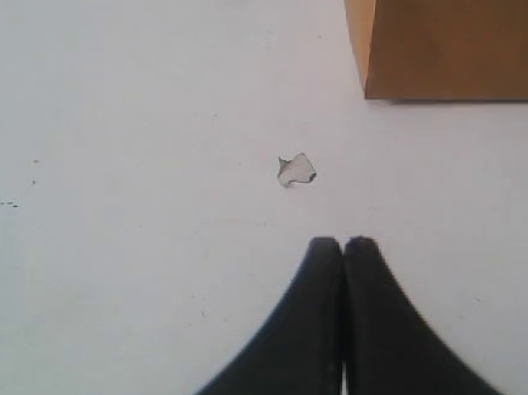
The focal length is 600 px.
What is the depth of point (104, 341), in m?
0.261
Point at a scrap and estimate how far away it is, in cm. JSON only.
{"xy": [296, 169], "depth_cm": 33.9}
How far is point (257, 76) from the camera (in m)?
0.405
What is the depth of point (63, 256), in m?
0.294
